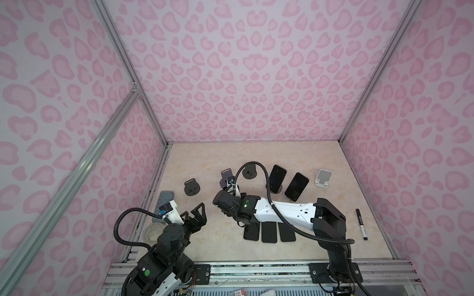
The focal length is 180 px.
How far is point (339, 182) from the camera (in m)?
1.034
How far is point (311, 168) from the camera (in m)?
1.098
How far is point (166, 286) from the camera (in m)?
0.606
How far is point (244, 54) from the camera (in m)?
0.857
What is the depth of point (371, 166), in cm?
100.7
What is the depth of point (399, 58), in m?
0.812
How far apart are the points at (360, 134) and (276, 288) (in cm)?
93.6
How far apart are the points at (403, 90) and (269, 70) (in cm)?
59.6
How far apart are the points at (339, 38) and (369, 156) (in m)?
0.625
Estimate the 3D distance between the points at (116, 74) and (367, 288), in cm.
137.3
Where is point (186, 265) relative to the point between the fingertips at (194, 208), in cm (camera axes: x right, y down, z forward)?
-0.8, 17.8, -8.3
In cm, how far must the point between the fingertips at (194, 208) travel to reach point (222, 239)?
22.5
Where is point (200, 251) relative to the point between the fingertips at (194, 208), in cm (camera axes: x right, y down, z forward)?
0.3, 21.2, 7.8
